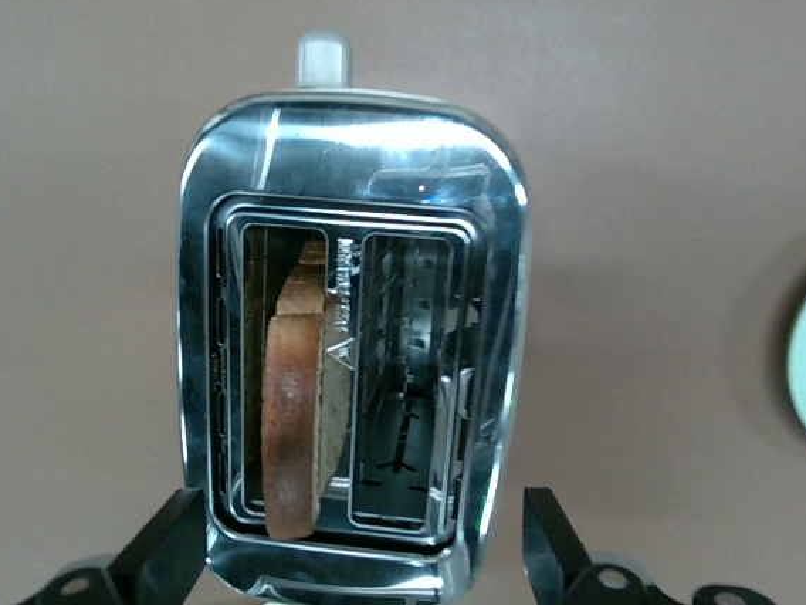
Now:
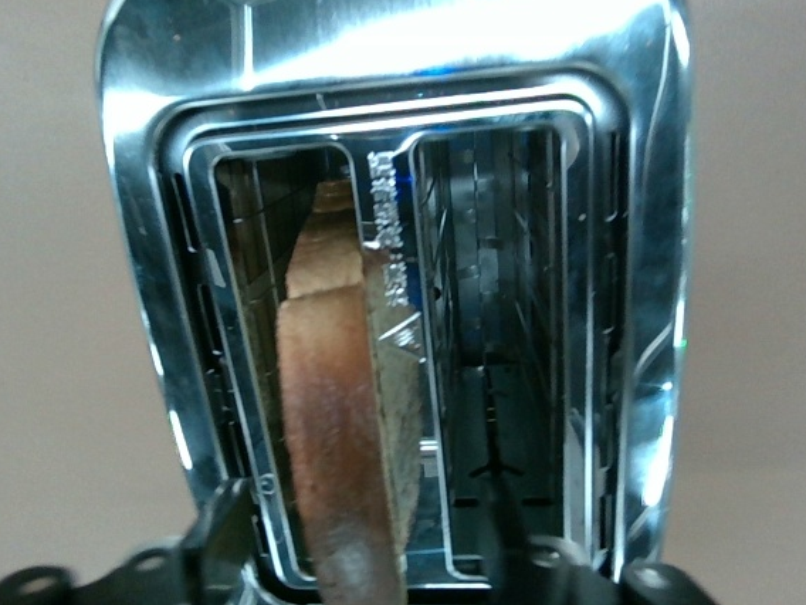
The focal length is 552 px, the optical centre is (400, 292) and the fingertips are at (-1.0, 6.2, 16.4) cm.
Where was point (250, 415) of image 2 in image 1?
[234, 388]
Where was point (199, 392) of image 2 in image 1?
[204, 367]
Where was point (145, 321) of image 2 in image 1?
[178, 317]
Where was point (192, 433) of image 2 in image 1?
[193, 396]
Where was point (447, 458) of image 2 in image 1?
[361, 443]
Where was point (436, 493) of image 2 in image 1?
[348, 464]
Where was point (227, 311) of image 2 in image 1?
[234, 318]
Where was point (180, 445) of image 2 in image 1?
[184, 402]
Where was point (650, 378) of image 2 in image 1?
[488, 403]
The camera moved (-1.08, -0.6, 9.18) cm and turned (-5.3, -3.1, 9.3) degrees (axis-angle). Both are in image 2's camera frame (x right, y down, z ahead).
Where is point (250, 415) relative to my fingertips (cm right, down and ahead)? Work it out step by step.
In image 1: (234, 388)
Lens distortion: small
Without the rotation = (234, 388) rotated by (5.3, 3.1, -9.3) degrees = (281, 358)
Disparity in y = 358 - 415 = -57 px
Pixels from centre = 358 - 292 = 66 px
Depth = (focal length * move down - pixels from centre * move ahead) / disparity = (552 * (-0.6) - 66 * 9.18) / (-57) = (-331.2 - 605.88) / (-57) = -937.08 / (-57) = 16.4 cm
Right of the camera = (x - centre x) * depth / focal length = (250 - 400) * 16.4 / 552 = -4.5 cm
Down from the camera = (y - centre y) * depth / focal length = (415 - 292) * 16.4 / 552 = 3.7 cm
From the fingertips = (right, down, depth) - fingertips = (-4.5, 3.7, 16.4) - (-1.0, 6.2, 16.4) = (-3.5, -2.5, 0.0) cm
Would the fingertips close on that exact spot? no
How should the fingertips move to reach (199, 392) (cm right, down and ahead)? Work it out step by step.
In image 1: (204, 367)
Lens distortion: small
Without the rotation = (204, 367) rotated by (5.3, 3.1, -9.3) degrees = (249, 342)
Disparity in x = 249 - 199 = 50 px
Pixels from centre = 249 - 400 = -151 px
Depth = (focal length * move right - pixels from centre * move ahead) / disparity = (552 * (-1.08) - (-151) * 9.18) / 50 = (-596.16 - (-1386.18)) / 50 = 790.02 / 50 = 15.8 cm
Right of the camera = (x - centre x) * depth / focal length = (199 - 400) * 15.8 / 552 = -5.8 cm
Down from the camera = (y - centre y) * depth / focal length = (392 - 292) * 15.8 / 552 = 2.9 cm
From the fingertips = (right, down, depth) - fingertips = (-5.8, 2.9, 15.8) - (-1.0, 6.2, 16.4) = (-4.8, -3.3, -0.6) cm
Would the fingertips close on that exact spot? no
